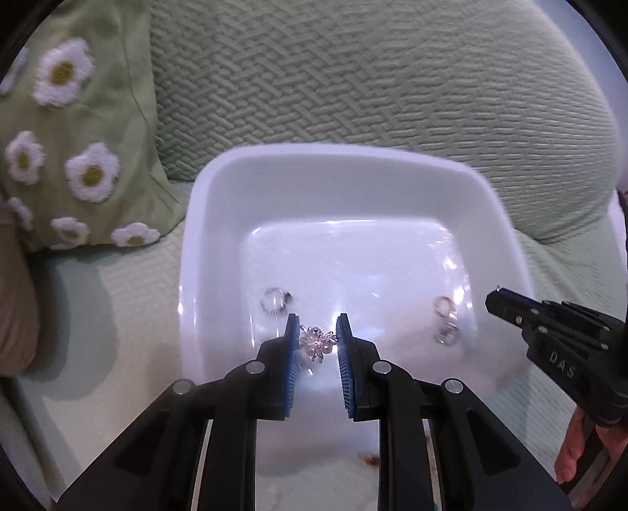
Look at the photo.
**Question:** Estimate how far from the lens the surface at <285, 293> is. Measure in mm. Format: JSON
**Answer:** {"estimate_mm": 186}

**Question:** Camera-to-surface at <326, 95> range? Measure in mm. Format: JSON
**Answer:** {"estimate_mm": 156}

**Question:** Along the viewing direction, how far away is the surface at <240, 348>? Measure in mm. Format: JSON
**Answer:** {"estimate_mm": 149}

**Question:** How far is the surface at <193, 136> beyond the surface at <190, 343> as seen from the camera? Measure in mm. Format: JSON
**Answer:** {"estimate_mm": 74}

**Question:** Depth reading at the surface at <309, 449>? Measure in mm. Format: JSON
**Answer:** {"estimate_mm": 174}

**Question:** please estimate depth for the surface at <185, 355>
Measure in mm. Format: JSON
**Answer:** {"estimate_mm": 99}

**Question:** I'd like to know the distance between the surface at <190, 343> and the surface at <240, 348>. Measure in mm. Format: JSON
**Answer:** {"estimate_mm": 52}

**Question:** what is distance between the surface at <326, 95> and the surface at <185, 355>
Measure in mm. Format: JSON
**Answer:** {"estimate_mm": 201}

